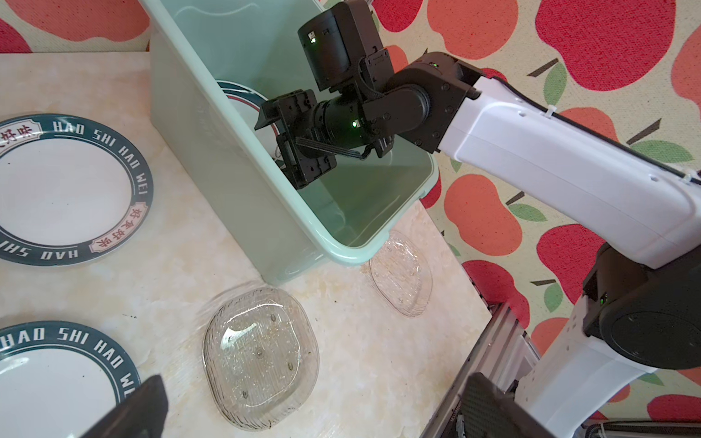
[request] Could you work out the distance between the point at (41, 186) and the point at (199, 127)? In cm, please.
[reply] 19.2 centimeters.
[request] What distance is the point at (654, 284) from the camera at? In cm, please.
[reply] 24.6 centimeters.
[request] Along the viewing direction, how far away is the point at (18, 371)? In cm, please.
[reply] 25.2 centimeters.
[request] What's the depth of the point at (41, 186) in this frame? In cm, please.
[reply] 31.3 centimeters.
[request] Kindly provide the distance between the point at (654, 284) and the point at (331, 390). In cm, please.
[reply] 35.1 centimeters.
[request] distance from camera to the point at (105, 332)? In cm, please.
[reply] 30.1 centimeters.
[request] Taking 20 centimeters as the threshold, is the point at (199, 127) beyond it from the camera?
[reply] Yes.
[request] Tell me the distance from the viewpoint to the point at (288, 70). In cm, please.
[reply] 50.7 centimeters.
